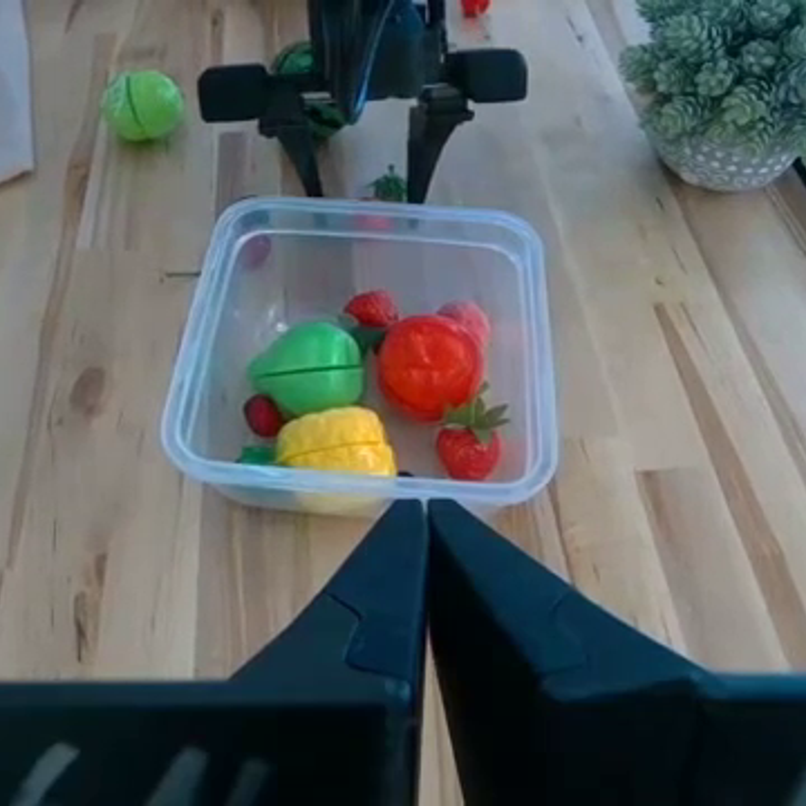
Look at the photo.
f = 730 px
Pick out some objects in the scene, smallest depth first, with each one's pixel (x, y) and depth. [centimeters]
1. yellow toy corn: [341, 439], 33.4 cm
2. green toy pepper: [310, 368], 35.1 cm
3. red strawberry: [469, 446], 36.0 cm
4. red toy tomato: [428, 366], 36.4 cm
5. red strawberry: [263, 415], 36.6 cm
6. red strawberry: [469, 314], 40.1 cm
7. clear plastic container: [269, 265], 40.7 cm
8. red strawberry: [377, 307], 40.8 cm
9. green toy vegetable: [142, 106], 49.2 cm

